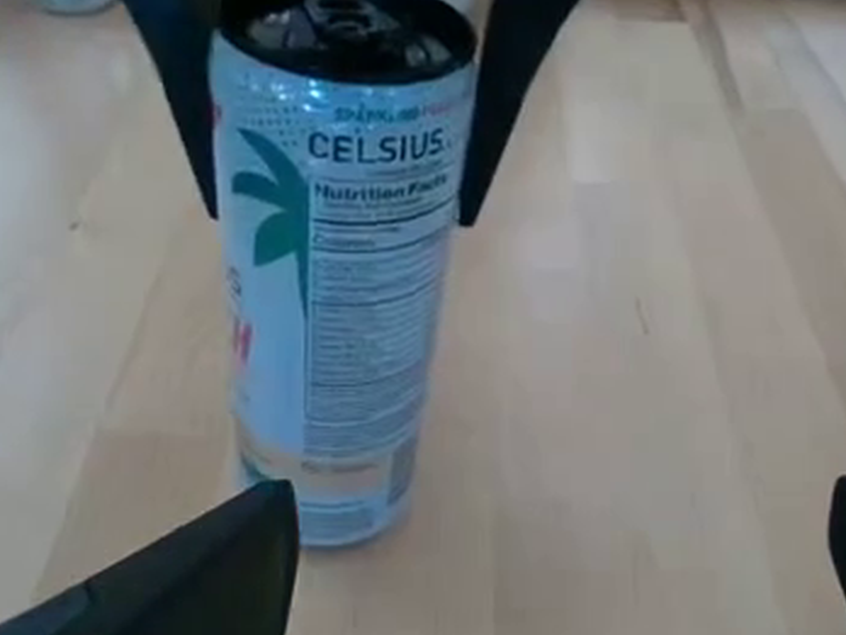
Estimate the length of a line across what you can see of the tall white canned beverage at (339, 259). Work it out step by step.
Real span ≈ 5.2 cm
Edges: (224, 259), (446, 259)
Span in pixels = 446 − 224 = 222 px
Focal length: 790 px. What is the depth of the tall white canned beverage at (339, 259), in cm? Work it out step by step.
Depth = focal length × real span ÷ span in pixels = 790 × 5.2 ÷ 222 = 18.5 cm
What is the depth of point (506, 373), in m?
0.316
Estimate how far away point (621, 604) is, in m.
0.255
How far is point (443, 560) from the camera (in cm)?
26.1
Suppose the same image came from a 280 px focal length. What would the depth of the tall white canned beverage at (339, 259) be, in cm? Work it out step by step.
Depth = focal length × real span ÷ span in pixels = 280 × 5.2 ÷ 222 = 6.6 cm
